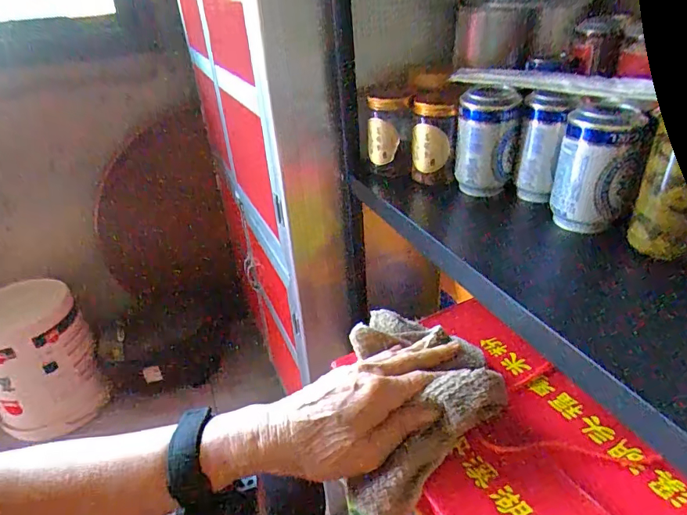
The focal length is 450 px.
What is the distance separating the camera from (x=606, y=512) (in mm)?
295

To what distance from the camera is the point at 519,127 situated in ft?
1.61

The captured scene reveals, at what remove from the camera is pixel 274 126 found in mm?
710

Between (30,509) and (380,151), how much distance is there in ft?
1.61

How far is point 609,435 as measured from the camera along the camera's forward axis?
0.34 meters

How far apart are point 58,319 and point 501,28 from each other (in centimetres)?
118.8

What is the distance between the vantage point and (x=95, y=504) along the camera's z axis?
30.9 centimetres

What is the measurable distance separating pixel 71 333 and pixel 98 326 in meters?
0.06

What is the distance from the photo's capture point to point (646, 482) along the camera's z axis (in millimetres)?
311

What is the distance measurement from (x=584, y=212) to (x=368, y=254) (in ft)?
1.18

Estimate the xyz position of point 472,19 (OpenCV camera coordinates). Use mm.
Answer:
(163, -300, 572)

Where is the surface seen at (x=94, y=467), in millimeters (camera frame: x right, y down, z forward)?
(-178, 150, 323)

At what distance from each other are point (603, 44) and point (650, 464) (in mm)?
449

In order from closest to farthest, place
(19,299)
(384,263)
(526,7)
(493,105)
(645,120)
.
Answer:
(645,120), (493,105), (526,7), (384,263), (19,299)

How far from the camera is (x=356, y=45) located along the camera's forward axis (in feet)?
2.03

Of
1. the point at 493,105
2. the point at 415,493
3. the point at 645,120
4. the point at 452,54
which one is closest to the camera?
the point at 415,493

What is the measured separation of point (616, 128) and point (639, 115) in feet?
0.09

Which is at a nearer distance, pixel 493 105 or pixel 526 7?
pixel 493 105

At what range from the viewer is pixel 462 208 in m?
0.56

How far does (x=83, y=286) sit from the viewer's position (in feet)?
3.88

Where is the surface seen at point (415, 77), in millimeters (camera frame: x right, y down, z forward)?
(103, -259, 650)

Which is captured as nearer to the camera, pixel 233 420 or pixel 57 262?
pixel 233 420

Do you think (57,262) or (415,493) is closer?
(415,493)
